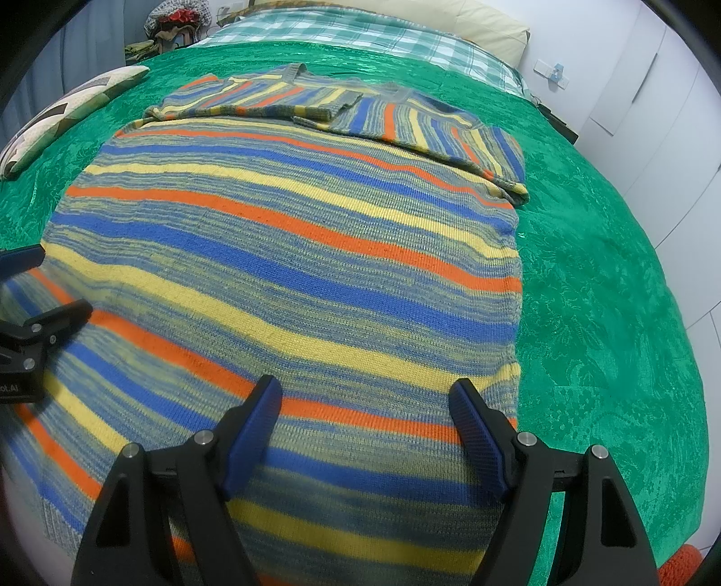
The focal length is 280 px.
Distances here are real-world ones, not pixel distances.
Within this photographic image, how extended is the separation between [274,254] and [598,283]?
0.229 meters

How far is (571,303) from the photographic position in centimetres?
14.0

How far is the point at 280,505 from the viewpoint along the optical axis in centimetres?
6.1

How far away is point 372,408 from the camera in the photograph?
0.257 feet

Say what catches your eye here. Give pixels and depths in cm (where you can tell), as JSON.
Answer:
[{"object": "checked blanket", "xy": [360, 32]}, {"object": "pillow", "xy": [487, 22]}, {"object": "knitted sweater", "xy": [288, 252], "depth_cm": 9.3}]

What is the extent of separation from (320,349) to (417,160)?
4.38 inches

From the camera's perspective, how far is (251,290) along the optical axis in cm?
8.6

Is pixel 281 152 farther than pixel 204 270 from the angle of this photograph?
Yes

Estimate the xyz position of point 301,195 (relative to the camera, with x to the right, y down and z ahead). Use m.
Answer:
(-0.025, -0.044, 0.104)

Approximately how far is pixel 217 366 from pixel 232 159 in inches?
3.85

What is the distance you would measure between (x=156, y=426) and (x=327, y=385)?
0.192ft

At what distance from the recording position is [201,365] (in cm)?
7.6

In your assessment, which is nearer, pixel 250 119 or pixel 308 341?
pixel 308 341

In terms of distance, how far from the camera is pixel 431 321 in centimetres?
9.0

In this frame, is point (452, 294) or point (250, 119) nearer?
point (452, 294)

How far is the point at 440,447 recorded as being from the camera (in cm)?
7.3

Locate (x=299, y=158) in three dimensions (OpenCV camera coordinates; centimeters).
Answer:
(-3.0, -7.0, 11.7)

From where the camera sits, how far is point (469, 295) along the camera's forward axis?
0.096 metres
